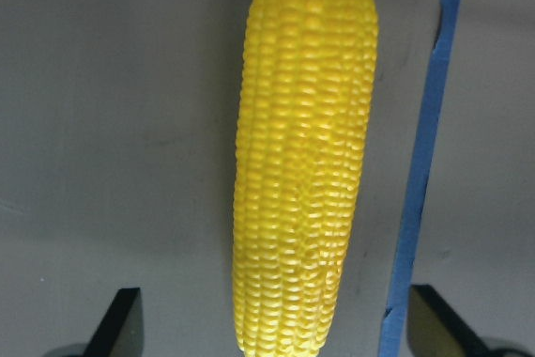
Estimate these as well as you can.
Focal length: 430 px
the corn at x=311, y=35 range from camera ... 150 mm
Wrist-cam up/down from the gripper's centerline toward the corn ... Up
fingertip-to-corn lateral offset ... Right by 13 mm
